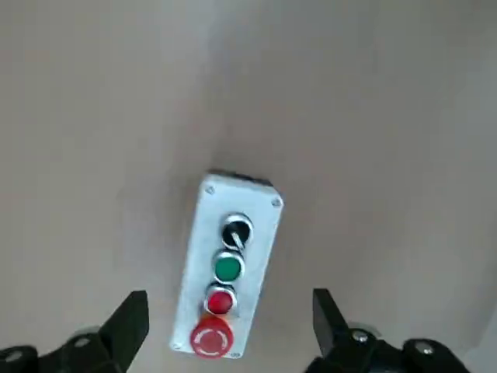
The large red button at (211, 338) right of the gripper?
no

Does the extended centerline of the gripper come within 2 inches of the control box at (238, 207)?
yes

In this picture, how far from the camera is the large red button at (211, 338) (inches)?
10.1 inches

